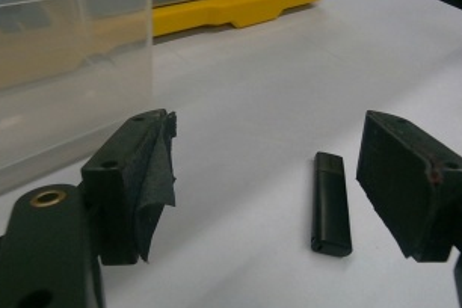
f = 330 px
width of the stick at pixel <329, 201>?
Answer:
Approx. 1.7 cm
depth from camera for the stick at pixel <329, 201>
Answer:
Approx. 16.4 cm
